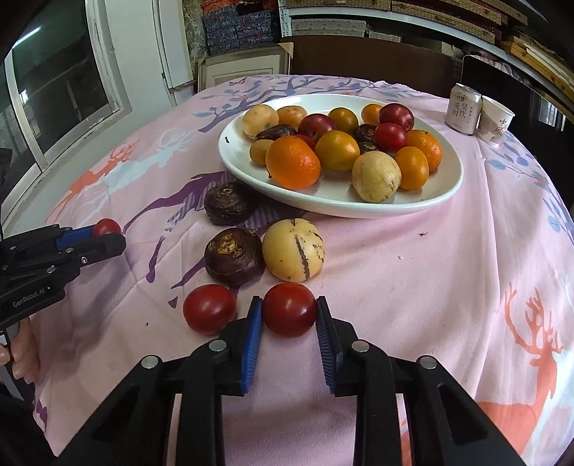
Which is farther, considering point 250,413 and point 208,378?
point 250,413

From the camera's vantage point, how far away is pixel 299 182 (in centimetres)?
17.0

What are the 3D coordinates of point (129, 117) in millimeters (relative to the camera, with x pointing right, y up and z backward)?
(-902, 676, -954)

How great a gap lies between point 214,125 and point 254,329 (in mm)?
347

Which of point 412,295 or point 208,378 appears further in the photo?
point 412,295

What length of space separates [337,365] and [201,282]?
11.4 centimetres

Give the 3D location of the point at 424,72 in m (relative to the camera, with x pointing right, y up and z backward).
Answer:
(0.649, 0.785, -0.742)

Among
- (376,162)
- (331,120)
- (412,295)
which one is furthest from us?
(331,120)

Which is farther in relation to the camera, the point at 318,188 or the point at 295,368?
the point at 318,188

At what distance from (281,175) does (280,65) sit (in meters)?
1.196

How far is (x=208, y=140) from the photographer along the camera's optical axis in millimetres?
300

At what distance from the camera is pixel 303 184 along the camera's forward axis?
172mm

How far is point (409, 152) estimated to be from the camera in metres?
0.168

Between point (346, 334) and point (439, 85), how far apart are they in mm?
1232

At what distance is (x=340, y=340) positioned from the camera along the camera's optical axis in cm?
8.1

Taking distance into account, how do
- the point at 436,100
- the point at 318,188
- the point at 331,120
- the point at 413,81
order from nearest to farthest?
the point at 318,188 < the point at 331,120 < the point at 436,100 < the point at 413,81

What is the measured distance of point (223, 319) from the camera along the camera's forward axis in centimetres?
11.7

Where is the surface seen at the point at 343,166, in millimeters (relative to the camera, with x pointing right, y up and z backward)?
(46, 55, -179)

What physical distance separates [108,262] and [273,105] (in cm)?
27.8

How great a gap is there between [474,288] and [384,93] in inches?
18.51

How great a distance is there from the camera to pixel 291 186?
174 mm

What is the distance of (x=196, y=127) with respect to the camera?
345mm

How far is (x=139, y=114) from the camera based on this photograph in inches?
39.45
